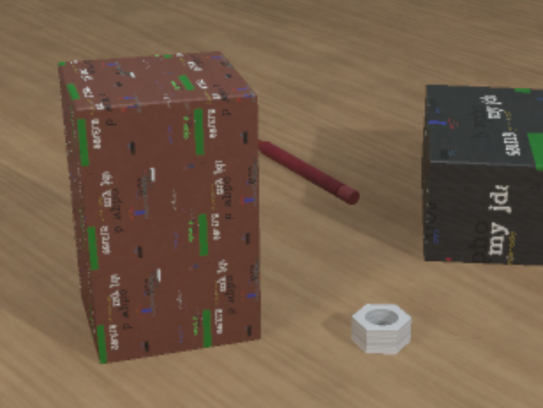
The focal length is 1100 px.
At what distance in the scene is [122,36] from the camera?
1049 mm

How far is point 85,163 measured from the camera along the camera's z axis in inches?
19.14

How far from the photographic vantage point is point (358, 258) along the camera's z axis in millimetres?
628

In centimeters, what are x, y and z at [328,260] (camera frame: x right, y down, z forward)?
(3.3, 3.2, 62.6)

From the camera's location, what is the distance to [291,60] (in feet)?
3.22

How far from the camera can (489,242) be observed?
615 mm

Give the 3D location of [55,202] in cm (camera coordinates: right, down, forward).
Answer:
(-13.4, -0.1, 70.2)

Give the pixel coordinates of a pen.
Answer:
[309,172]

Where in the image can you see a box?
[164, 202]

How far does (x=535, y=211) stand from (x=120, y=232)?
237 millimetres

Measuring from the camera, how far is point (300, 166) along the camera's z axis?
28.87 inches

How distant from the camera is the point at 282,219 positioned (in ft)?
2.22

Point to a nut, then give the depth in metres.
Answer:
(381, 329), 0.529 metres

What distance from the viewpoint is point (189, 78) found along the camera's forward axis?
0.52 m

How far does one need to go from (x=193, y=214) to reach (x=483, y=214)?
18.3cm
